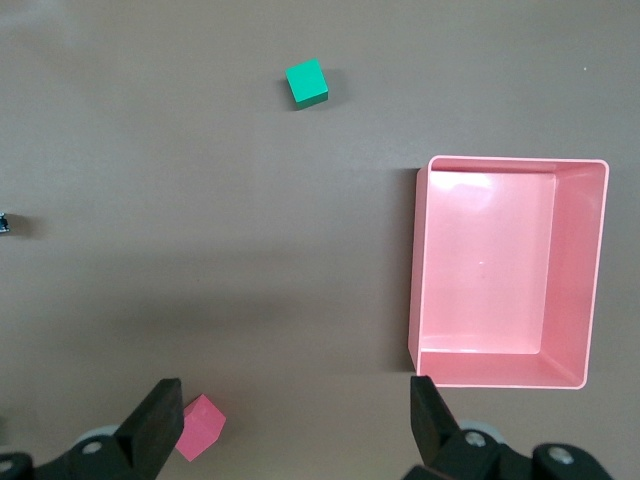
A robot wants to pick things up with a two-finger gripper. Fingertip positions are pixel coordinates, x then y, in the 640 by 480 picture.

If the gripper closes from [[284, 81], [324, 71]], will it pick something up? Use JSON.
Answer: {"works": true}

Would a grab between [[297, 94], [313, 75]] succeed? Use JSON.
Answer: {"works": false, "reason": "too_narrow"}

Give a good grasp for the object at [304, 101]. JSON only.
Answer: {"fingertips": [[286, 95], [329, 78]]}

